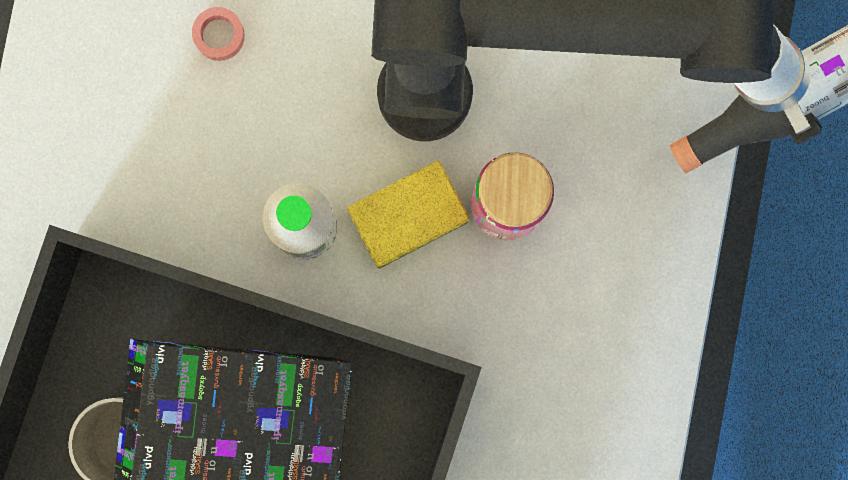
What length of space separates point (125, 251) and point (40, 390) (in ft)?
0.642

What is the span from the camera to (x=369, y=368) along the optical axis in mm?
1665

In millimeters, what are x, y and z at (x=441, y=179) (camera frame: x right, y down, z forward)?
(16, -56, 1653)

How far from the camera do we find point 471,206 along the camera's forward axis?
1672mm

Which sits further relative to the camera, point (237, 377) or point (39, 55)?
point (39, 55)

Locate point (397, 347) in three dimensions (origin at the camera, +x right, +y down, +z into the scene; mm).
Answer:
(-23, 94, 1550)

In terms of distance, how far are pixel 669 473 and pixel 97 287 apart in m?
0.566

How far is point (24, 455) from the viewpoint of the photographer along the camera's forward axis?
1658mm

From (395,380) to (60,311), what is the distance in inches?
12.66

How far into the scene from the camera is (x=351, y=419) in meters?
1.662

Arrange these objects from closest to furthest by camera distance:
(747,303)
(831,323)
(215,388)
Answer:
(215,388)
(831,323)
(747,303)

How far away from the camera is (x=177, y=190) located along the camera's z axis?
1.680 m

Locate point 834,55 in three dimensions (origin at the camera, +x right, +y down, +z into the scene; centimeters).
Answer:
(35.4, -15.9, 152.9)

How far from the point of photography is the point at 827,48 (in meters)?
1.535

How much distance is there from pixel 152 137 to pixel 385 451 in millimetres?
370

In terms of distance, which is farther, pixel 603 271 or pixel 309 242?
pixel 603 271

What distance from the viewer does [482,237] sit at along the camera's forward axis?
167.8 cm

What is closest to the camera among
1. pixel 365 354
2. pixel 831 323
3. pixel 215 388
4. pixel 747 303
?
pixel 215 388

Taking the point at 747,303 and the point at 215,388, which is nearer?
the point at 215,388

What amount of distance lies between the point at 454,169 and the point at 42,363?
1.405ft

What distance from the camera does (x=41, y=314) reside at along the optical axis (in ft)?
5.213

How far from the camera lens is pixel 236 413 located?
1522mm

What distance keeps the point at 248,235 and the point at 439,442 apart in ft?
0.872
